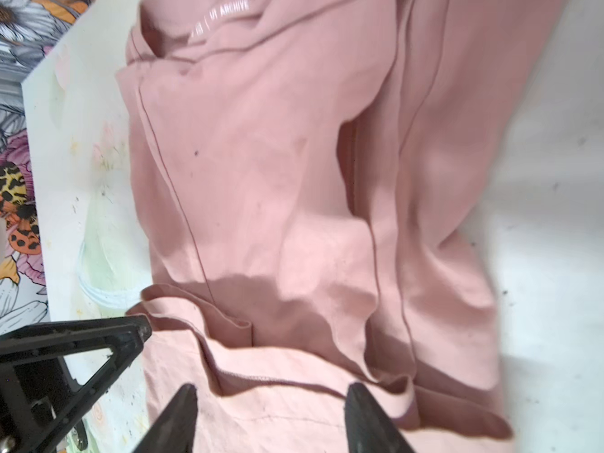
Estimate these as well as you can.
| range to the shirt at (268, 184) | 7 inches. |
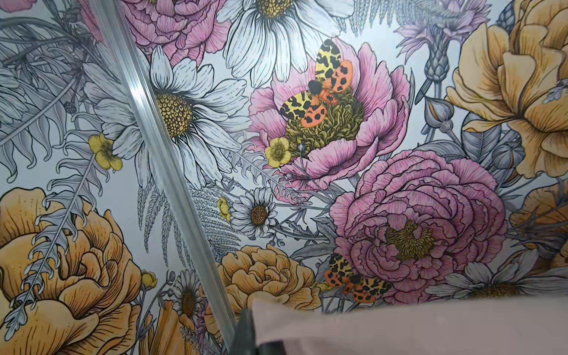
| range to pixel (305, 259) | 25 inches. |
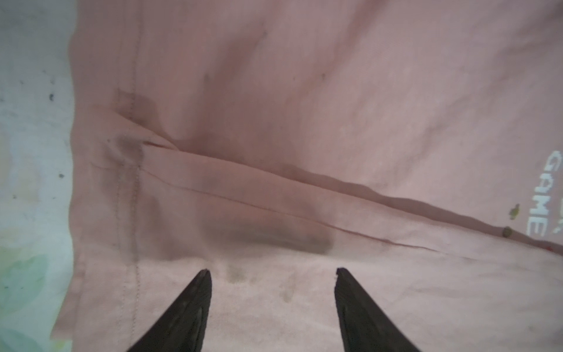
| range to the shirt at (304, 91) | 4 inches. |
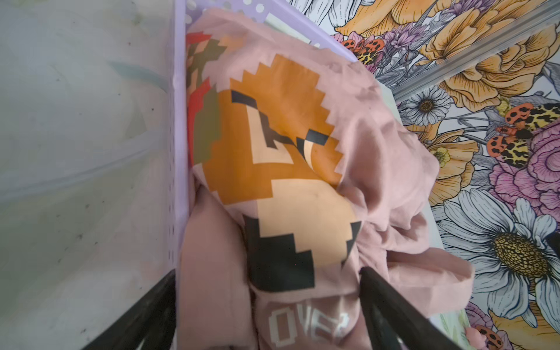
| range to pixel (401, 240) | 6 inches. |
